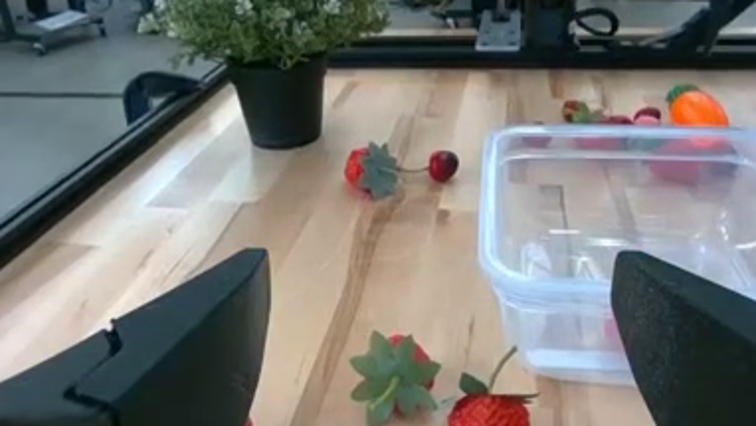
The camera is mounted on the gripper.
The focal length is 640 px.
Would it be correct to say the small red fruit near x=444, y=161 sits farther from the lens than the strawberry near x=487, y=423?
Answer:
Yes.
Judging sizes from this photo as if everything were the same distance away, would you underestimate or overestimate the size of the small red fruit near x=444, y=161 relative to the strawberry near x=487, y=423?
Answer:
Underestimate.
Cropping in from just one edge, from which edge, bottom or top, would the strawberry near x=487, y=423 survive longer than the small red fruit near x=444, y=161?
Answer:
Top.
